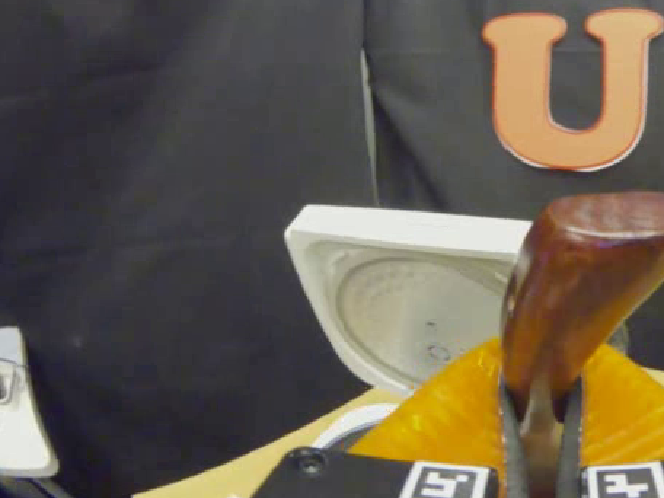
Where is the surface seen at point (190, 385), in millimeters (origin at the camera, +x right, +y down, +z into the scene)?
(-434, 434, 1231)

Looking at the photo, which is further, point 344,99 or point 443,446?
point 344,99

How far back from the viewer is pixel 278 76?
894 millimetres

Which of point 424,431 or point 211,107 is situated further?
point 211,107

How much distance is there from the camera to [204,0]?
909 mm

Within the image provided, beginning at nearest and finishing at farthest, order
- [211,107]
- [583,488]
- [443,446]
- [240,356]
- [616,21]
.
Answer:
[583,488]
[443,446]
[616,21]
[211,107]
[240,356]

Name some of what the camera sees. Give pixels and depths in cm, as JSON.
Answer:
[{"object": "wooden spoon", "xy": [577, 290], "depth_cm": 7.5}]

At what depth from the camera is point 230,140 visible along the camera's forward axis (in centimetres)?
99.8

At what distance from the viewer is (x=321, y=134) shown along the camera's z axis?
36.82 inches

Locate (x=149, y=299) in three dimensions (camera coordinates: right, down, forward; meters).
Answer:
(-0.486, 0.164, 1.141)

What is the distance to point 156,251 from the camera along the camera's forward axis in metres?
1.134

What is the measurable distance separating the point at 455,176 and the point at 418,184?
0.111m

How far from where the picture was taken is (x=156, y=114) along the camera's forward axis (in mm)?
1066

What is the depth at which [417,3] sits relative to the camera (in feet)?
2.769

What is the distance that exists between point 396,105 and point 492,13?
0.300 metres

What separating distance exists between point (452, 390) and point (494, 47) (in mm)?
786

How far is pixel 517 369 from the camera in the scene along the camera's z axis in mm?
103
